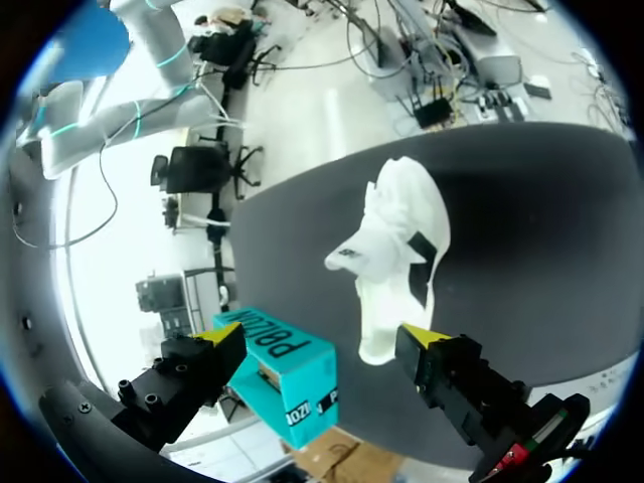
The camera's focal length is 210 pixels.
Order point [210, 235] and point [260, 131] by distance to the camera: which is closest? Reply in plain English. Closer: point [260, 131]
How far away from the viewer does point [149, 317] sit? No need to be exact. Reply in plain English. 1.8 m, roughly.
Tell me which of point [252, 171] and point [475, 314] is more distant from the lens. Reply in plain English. Point [252, 171] is more distant.
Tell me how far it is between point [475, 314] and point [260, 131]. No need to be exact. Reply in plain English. Estimated: 2.4 m.
